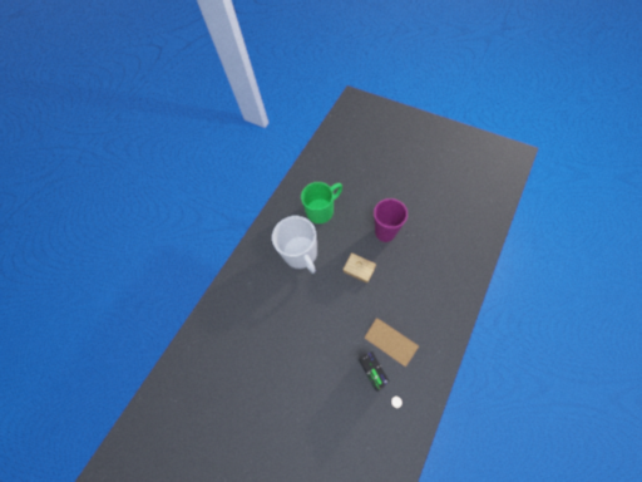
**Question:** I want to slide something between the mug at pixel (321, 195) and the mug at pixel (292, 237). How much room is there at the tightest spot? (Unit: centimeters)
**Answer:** 4.0 centimetres

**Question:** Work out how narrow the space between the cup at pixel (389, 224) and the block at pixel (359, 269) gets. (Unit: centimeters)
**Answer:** 6.8 centimetres

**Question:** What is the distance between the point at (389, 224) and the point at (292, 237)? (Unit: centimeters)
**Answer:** 25.1 centimetres

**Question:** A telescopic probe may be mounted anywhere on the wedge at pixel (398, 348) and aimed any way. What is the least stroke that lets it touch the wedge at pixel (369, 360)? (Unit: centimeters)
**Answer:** 1.4 centimetres

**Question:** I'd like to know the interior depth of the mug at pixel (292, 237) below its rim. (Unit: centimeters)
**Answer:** 9.9 centimetres

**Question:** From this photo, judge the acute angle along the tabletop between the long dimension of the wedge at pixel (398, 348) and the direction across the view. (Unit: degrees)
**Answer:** 35 deg

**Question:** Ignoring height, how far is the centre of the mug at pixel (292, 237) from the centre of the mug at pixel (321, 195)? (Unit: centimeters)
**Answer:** 12.7 centimetres

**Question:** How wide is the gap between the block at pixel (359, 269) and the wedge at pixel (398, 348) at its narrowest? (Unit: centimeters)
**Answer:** 8.8 centimetres

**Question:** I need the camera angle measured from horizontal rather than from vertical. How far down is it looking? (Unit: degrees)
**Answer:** 66 deg

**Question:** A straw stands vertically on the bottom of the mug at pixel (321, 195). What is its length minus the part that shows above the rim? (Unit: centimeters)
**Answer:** 7.4 centimetres

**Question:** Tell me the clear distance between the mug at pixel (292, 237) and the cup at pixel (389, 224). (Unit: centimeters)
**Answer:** 13.9 centimetres

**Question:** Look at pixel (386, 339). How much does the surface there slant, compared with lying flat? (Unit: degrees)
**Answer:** 24 deg

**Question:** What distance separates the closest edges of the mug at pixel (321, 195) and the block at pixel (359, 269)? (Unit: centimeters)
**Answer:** 11.6 centimetres

